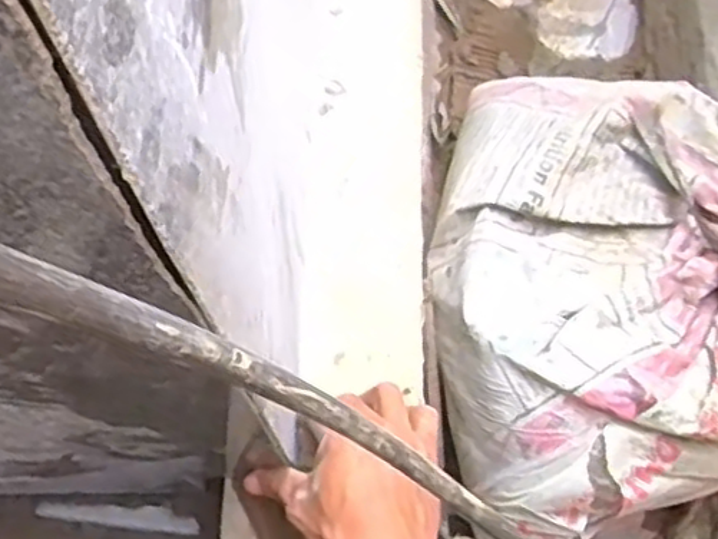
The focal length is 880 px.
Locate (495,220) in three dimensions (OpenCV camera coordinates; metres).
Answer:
(0.110, -0.040, 0.701)

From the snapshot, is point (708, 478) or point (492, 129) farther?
point (492, 129)

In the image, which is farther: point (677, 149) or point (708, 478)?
point (677, 149)

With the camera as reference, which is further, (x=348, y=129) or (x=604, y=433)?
(x=348, y=129)

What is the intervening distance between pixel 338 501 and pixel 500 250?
271 mm

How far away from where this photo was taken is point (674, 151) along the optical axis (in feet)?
2.310

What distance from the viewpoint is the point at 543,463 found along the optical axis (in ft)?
1.996

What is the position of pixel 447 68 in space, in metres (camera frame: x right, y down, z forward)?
(0.094, -0.212, 0.921)

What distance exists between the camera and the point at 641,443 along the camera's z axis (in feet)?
1.962

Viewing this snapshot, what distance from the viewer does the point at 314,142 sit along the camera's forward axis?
2.228 feet

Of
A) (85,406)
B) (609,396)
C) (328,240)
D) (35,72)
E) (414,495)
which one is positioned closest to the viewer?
(35,72)

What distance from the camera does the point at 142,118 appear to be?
0.195 m

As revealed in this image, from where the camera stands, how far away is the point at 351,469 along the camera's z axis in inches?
19.65

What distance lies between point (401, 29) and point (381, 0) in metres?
0.031

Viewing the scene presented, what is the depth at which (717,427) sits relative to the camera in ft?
1.932

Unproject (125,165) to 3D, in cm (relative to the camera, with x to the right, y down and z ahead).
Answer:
(-4.9, -2.2, 18.6)

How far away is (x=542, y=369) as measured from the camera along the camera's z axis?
23.88 inches

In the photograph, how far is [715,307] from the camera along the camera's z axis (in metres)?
0.654

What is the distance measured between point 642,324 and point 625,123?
0.174 meters

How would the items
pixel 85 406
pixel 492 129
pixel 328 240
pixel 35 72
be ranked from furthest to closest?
pixel 492 129 → pixel 328 240 → pixel 85 406 → pixel 35 72

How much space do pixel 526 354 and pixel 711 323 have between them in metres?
0.150

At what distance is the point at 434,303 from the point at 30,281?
56.8cm

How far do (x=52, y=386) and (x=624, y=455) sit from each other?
15.64 inches
